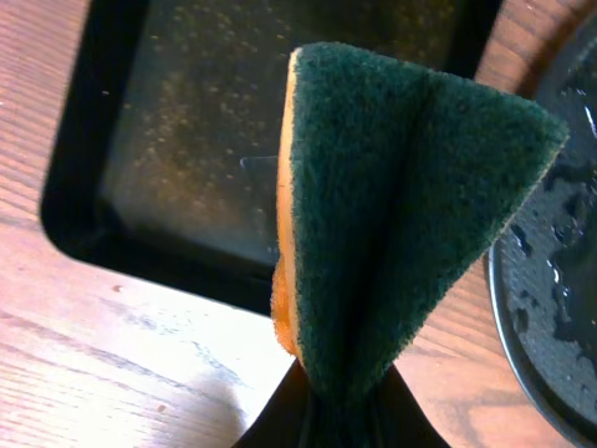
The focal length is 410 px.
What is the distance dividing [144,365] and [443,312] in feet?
0.65

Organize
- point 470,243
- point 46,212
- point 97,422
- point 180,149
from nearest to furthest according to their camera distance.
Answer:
point 470,243
point 46,212
point 180,149
point 97,422

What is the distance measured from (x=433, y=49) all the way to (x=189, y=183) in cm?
16.6

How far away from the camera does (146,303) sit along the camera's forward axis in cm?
26.2

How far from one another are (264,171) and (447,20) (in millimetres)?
141

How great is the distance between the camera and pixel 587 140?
23.6 cm

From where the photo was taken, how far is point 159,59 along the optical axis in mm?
236

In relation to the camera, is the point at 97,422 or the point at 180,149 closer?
the point at 180,149

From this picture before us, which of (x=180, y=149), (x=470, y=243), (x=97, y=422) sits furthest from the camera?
(x=97, y=422)

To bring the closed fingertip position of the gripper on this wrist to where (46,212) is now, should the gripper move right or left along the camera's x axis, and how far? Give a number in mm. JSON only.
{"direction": "left", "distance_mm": 135}

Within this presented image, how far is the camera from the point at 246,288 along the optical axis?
24.9 centimetres

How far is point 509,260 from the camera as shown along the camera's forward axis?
0.25 meters

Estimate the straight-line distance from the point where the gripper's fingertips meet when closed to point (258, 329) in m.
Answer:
0.18

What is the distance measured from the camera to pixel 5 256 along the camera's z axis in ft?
0.85

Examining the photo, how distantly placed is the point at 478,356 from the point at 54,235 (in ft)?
0.87

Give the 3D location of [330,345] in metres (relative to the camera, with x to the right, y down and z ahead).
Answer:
(0.006, 0.022, 0.074)

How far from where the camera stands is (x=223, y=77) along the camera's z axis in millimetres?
238

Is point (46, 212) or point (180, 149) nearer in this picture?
point (46, 212)

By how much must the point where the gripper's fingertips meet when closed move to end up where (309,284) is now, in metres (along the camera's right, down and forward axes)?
(-0.007, -0.023, -0.020)

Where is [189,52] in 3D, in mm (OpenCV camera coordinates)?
(-61, -97, 236)

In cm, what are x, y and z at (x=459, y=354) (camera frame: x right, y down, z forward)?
(11.0, 8.9, 26.5)

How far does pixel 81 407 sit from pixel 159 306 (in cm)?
8.7

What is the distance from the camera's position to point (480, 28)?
0.736ft

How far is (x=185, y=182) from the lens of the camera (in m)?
0.25

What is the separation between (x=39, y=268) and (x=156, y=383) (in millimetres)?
101

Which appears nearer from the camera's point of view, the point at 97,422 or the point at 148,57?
the point at 148,57

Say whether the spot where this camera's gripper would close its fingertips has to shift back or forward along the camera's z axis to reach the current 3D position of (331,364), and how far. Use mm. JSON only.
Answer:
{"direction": "back", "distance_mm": 21}
